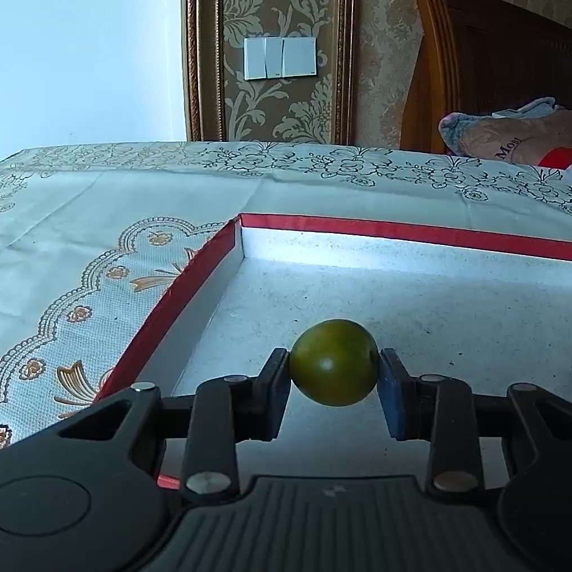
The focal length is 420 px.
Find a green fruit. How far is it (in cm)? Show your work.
Pixel: (333, 361)
Edges: (333, 319), (333, 405)
Apparent span = 405 - 319 = 86 px
Physical span ≈ 3.0 cm
Distance = focal length · physical span / apparent span = 420 · 3.0 / 86 = 14.7 cm
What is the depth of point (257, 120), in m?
0.866
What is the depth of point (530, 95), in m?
1.353
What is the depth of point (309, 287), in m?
0.270
